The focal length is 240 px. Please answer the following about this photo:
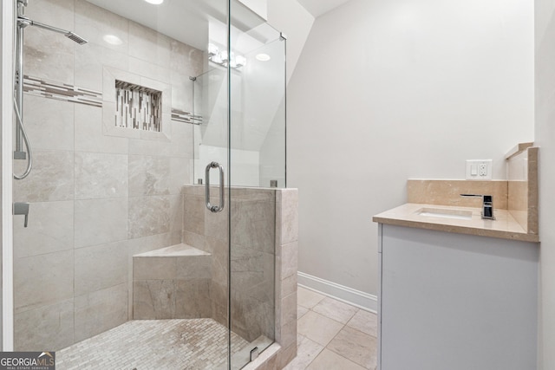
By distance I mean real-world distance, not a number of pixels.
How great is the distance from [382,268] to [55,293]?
194cm

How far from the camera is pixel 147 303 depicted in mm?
1685

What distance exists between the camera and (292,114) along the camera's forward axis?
2430 millimetres

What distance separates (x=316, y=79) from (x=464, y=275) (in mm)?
1903

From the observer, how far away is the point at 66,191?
5.02ft

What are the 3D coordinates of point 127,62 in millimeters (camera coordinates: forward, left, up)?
(1728, 1090, 891)

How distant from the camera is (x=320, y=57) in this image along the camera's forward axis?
2.20 m

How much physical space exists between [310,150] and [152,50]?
1.52 m

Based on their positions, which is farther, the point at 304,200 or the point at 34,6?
the point at 304,200

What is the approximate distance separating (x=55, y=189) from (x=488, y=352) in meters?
2.36

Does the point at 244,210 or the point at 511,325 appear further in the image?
the point at 244,210

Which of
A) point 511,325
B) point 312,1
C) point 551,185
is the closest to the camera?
point 551,185

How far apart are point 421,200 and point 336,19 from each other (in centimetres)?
170

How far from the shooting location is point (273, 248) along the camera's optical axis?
144cm

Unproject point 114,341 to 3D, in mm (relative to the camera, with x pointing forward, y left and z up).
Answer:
(1499, 1028, -992)

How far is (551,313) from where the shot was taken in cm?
66

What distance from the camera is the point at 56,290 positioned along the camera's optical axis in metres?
1.48

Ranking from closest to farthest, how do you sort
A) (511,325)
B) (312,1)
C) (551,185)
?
(551,185) < (511,325) < (312,1)

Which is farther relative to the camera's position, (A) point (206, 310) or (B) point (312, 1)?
(B) point (312, 1)

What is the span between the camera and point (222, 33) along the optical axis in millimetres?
1454

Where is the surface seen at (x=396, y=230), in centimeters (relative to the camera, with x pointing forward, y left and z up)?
(112, -56, -22)

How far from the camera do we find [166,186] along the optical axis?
1.84 metres

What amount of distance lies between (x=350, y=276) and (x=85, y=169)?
85.9 inches
